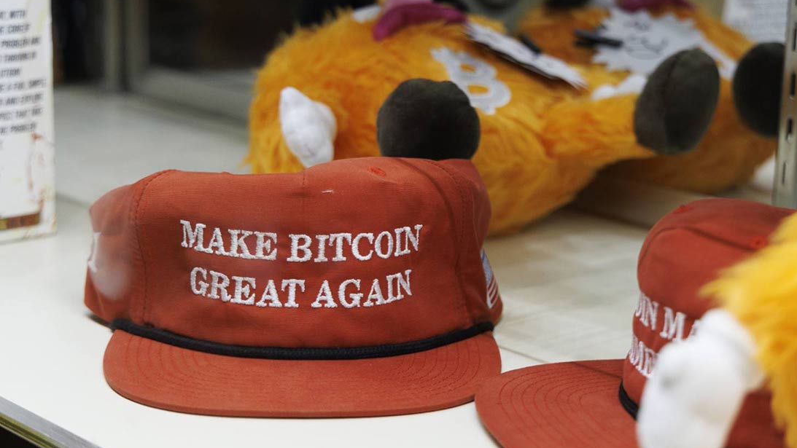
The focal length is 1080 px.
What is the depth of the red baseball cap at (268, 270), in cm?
70.1
